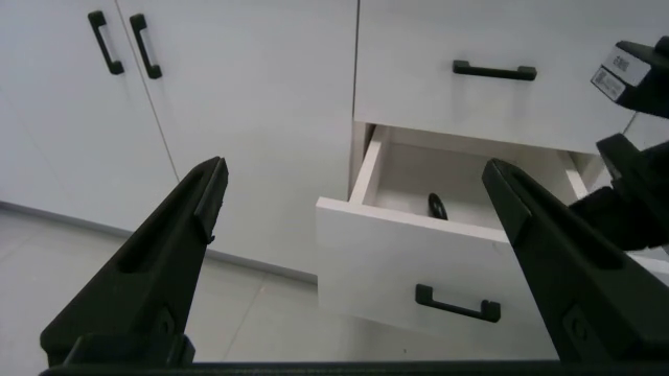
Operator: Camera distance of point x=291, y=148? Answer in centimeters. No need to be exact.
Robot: approx. 60 centimetres
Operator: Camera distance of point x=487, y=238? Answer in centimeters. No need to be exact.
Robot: approx. 35 centimetres
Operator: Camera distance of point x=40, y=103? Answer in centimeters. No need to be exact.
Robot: approx. 70 centimetres
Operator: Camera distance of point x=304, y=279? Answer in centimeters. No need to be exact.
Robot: approx. 85 centimetres
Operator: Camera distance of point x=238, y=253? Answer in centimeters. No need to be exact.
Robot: approx. 81 centimetres
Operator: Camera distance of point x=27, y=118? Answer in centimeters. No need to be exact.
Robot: approx. 74 centimetres
